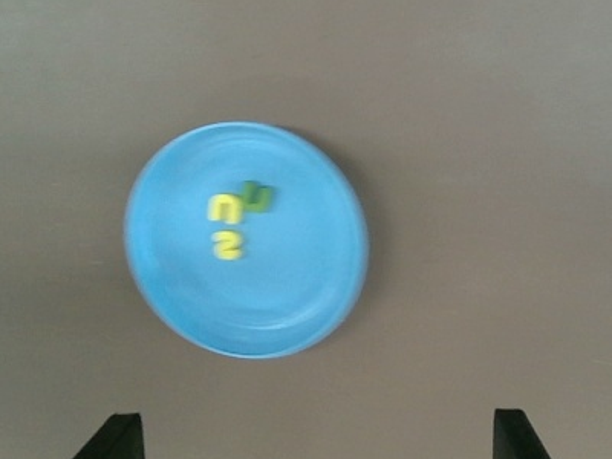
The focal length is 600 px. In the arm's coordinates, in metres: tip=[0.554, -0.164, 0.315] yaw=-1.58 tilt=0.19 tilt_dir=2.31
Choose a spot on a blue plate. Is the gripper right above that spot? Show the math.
Blue plate: at (248, 239)
Spot straight below the gripper: (403, 190)
Gap right in the image: about -0.130 m
Gap up in the image: about -0.042 m
Image right, in the arm's axes = (cos(yaw), sin(yaw)) = (cos(-1.58), sin(-1.58)) = (-0.009, -1.000)
Image up, in the arm's axes = (-sin(yaw), cos(yaw)) = (1.000, -0.009)
Move = gap right * image right + gap up * image up = -0.130 * (-0.009, -1.000) + (-0.042) * (1.000, -0.009) = (-0.041, 0.130) m
Goal = tip + move = (0.554, -0.164) + (-0.041, 0.130) = (0.513, -0.034) m
Distance to move = sqrt((-0.041)^2 + 0.130^2) = 0.136 m
Lined up (within 0.02 m)? 0.136 >= 0.02, so no
